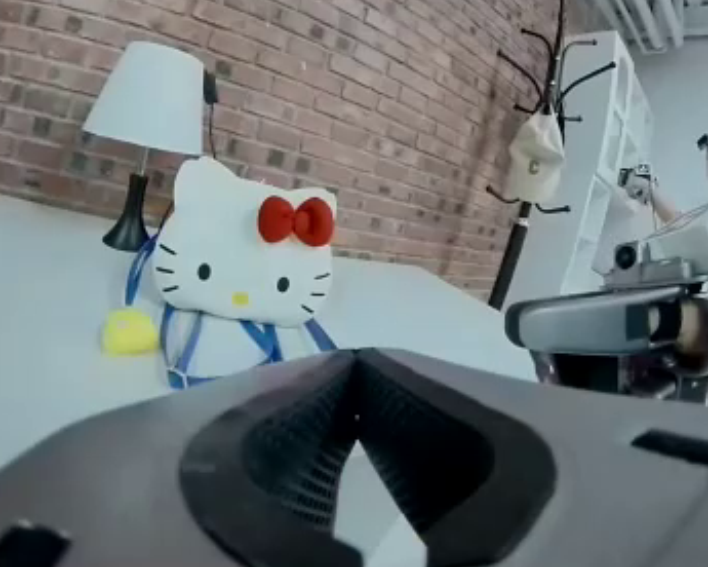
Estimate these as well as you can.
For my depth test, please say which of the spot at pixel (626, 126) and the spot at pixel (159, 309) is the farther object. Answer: spot at pixel (626, 126)
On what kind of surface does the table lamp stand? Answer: The lamp stands on a plain white surface.
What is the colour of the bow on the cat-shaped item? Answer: The bow is red.
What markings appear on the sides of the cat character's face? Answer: Short black whisker lines
